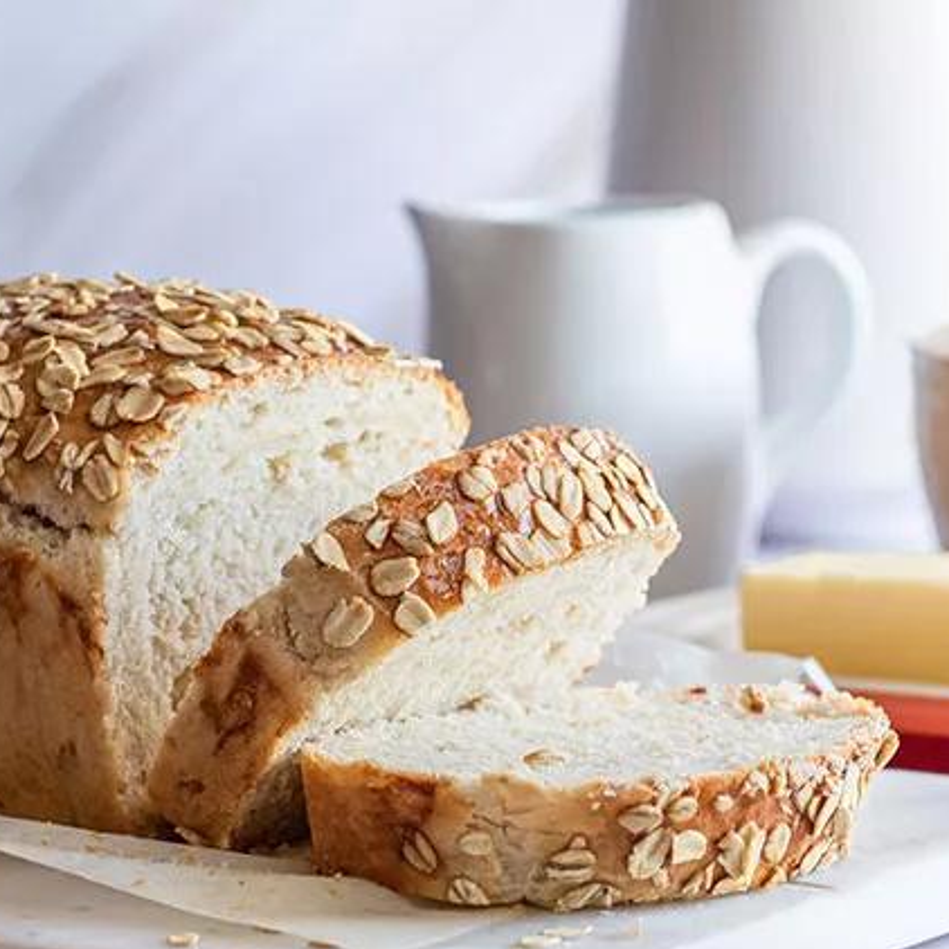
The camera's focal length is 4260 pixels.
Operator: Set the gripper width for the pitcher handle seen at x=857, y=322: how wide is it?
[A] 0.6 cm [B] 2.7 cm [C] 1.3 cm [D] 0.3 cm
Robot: [B]
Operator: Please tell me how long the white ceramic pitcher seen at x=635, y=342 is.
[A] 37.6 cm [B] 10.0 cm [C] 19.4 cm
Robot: [B]
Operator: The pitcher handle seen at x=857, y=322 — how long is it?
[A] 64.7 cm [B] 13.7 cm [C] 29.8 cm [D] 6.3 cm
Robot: [D]
